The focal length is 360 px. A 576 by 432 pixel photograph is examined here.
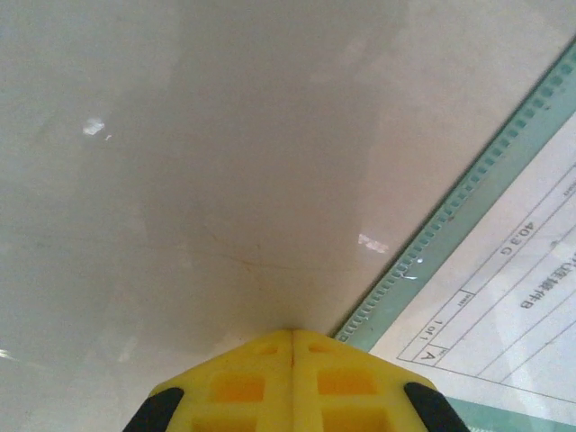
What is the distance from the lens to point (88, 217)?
0.068m

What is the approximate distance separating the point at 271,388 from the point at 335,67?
57mm

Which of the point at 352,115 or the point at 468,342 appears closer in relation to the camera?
the point at 352,115

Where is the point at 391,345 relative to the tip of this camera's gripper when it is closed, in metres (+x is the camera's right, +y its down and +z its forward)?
(0.028, 0.002, 0.006)

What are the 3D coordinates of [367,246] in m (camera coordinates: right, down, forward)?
(0.017, 0.007, 0.078)

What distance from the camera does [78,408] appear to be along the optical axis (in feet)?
0.336

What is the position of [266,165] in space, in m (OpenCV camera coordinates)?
(-0.004, -0.009, 0.065)

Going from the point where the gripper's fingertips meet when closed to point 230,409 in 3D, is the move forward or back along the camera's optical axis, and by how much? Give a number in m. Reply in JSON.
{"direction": "back", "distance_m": 0.035}

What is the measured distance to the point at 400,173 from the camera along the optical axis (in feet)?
0.225

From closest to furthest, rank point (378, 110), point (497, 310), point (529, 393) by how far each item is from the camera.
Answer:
1. point (378, 110)
2. point (497, 310)
3. point (529, 393)

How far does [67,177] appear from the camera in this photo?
0.063m

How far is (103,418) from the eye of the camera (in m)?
0.106

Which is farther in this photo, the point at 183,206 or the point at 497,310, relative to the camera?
the point at 497,310

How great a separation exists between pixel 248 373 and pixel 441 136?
0.059m

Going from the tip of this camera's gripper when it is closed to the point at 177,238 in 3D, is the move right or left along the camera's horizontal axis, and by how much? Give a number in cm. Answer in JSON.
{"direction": "left", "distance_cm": 2.4}

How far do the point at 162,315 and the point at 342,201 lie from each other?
51 mm

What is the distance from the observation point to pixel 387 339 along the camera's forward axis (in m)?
0.097

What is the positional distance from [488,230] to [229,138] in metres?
0.060

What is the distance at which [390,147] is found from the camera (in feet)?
0.214

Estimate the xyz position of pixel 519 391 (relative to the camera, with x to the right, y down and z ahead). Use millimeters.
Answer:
(81, 61, 122)

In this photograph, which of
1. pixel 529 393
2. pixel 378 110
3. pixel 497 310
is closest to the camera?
pixel 378 110

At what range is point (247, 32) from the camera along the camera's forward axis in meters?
0.053

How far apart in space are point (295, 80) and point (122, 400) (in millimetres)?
101

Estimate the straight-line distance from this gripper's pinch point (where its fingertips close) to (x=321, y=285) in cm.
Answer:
2.2

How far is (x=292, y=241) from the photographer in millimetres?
76

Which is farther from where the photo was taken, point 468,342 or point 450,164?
point 468,342

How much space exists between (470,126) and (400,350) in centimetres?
6.7
